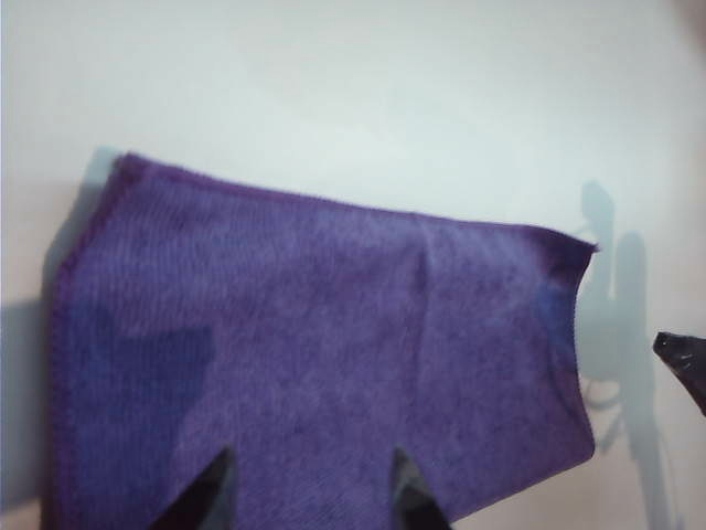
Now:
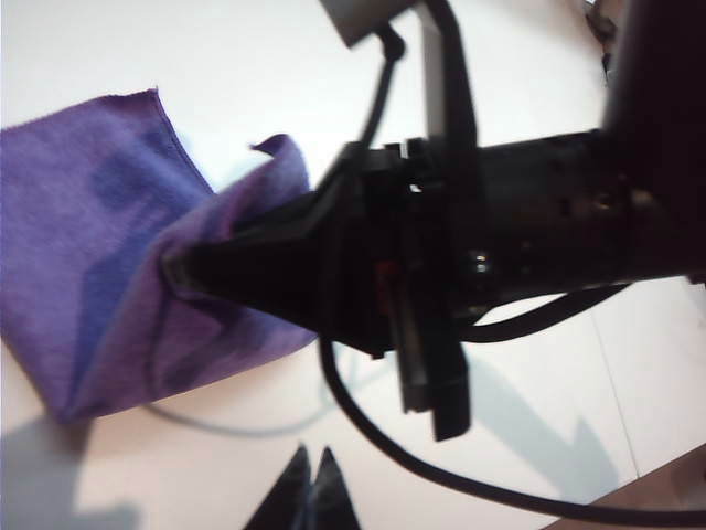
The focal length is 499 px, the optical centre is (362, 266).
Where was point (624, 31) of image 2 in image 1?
moved
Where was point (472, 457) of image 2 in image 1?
out of view
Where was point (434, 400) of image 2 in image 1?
moved
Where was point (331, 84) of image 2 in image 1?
[493, 68]
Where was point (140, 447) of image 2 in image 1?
out of view
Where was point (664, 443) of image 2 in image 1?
out of view
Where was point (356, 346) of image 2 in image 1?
moved
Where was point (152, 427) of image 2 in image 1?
out of view
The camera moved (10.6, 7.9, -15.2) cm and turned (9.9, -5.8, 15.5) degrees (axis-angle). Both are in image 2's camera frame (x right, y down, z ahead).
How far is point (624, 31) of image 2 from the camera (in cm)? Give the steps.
Match in image 1: it moved, so can't triangulate
Estimated depth ≈ 14.4 cm
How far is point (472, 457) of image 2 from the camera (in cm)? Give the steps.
Match in image 1: out of view, so can't triangulate
Estimated depth ≈ 41.6 cm
